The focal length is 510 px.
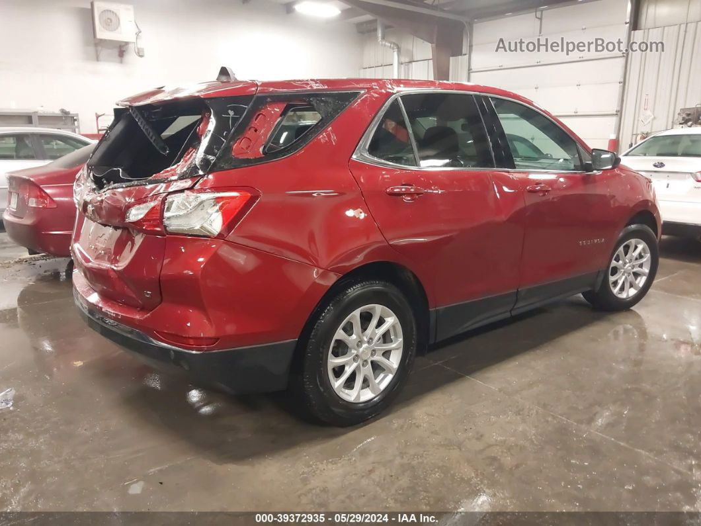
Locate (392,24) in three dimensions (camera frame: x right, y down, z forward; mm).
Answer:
(952, -5400, 11539)

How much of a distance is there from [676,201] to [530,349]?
11.6 feet

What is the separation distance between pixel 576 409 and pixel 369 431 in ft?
3.60

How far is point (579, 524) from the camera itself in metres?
1.86

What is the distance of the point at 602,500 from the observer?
6.48 ft

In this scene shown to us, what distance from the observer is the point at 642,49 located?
947 centimetres

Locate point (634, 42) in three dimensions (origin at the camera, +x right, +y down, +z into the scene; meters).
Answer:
(5.34, -4.14, 9.56)

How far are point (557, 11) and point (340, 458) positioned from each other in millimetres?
11109

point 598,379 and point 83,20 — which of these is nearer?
point 598,379

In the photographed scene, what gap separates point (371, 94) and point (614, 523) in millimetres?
2010

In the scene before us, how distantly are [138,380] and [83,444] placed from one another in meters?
0.64

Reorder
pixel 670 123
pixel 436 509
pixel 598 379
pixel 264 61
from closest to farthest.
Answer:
1. pixel 436 509
2. pixel 598 379
3. pixel 670 123
4. pixel 264 61

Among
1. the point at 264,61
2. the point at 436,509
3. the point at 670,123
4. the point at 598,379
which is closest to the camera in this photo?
the point at 436,509

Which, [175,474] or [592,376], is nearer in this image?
[175,474]

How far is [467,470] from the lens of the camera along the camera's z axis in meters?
2.13

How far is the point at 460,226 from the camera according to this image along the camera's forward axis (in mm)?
2619

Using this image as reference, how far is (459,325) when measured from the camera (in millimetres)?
2815

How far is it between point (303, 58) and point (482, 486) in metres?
13.3

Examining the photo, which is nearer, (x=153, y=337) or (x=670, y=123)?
(x=153, y=337)

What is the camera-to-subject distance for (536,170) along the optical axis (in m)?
3.05

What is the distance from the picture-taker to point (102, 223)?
2.25m

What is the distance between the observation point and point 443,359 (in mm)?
3213

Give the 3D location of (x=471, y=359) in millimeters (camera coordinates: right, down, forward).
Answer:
(764, 608, 3203)
